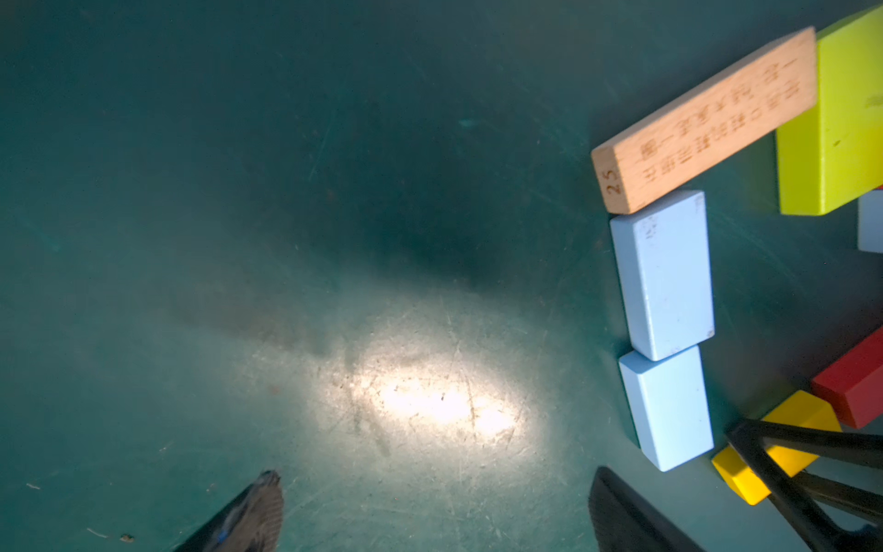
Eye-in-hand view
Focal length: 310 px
(1) Please estimate the real-world length of the light blue block near (660,238), taking its longest visible dimension. I need it in mm.
Solution: It measures roughly 62 mm.
(2) What is the depth value of the light blue block near (660,238) in mm?
Solution: Looks like 116 mm.
